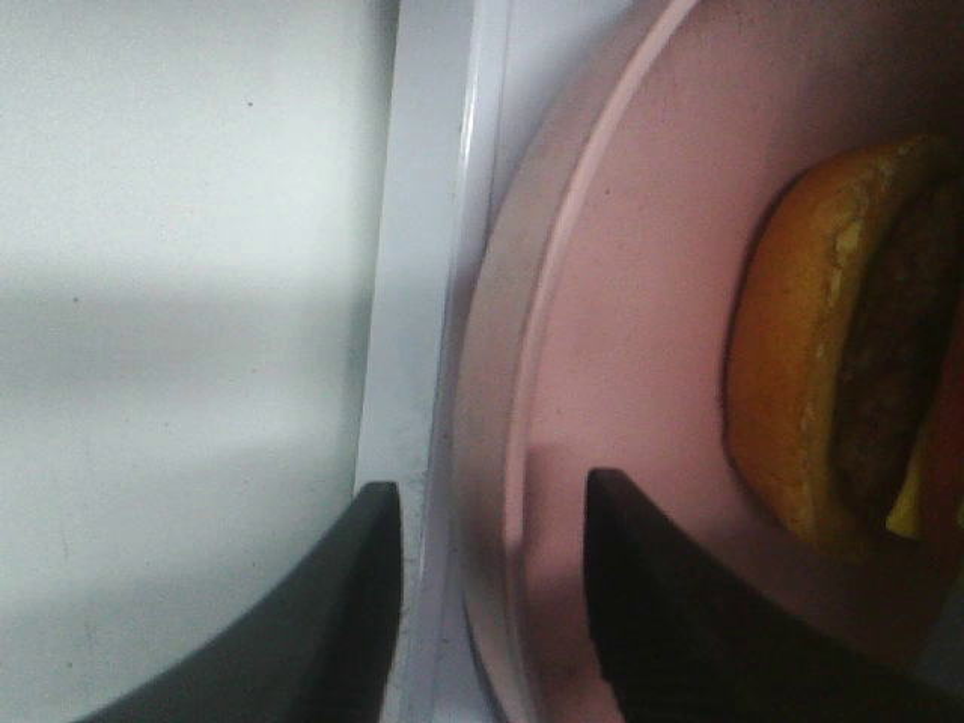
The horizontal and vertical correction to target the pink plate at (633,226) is 2.9 centimetres right and 4.1 centimetres up.
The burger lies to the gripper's right.
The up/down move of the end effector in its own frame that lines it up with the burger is 1.3 centimetres up.
